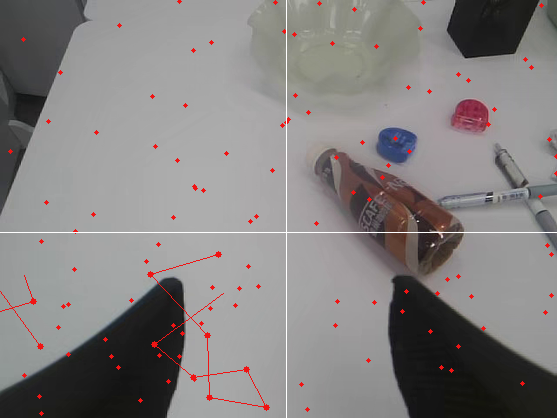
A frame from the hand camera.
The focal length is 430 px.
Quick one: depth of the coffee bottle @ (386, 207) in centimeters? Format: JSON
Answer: {"estimate_cm": 36.6}
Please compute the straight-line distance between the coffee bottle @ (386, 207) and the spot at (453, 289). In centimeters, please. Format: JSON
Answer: {"estimate_cm": 9.5}
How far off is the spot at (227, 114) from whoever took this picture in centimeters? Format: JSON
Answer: {"estimate_cm": 52.4}
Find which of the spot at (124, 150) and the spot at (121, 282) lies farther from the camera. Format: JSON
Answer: {"estimate": "spot at (124, 150)"}
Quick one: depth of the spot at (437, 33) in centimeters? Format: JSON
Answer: {"estimate_cm": 62.2}
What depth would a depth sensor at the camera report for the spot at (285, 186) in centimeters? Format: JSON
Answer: {"estimate_cm": 45.1}
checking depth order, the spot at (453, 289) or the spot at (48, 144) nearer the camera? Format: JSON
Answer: {"estimate": "spot at (453, 289)"}
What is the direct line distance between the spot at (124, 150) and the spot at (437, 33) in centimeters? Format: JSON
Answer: {"estimate_cm": 46.2}
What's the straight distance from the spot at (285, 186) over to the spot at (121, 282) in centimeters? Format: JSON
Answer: {"estimate_cm": 18.3}
